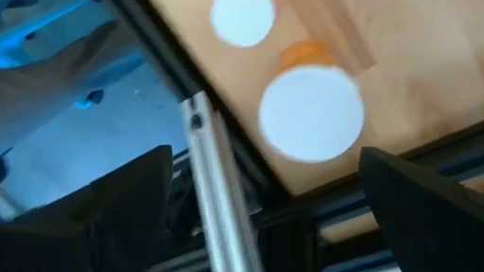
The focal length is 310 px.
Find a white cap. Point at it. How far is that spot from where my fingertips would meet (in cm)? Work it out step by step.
Where the fingertips would meet: pixel (272, 152), depth ~ 10.9 cm
White cap: pixel (312, 108), depth ~ 13.0 cm
Forward = object depth - fingertip depth = 13.0 - 10.9 = 2.1 cm
Right of the fingertips ~ 1.9 cm
Down from the fingertips ~ -1.5 cm
Straight-line distance = sqrt(forward**2 + right**2 + down**2) = sqrt(2.1**2 + 1.9**2 + (-1.5)**2) = 3.2 cm
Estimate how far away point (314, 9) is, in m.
0.176
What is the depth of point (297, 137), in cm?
13.6
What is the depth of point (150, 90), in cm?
111.1
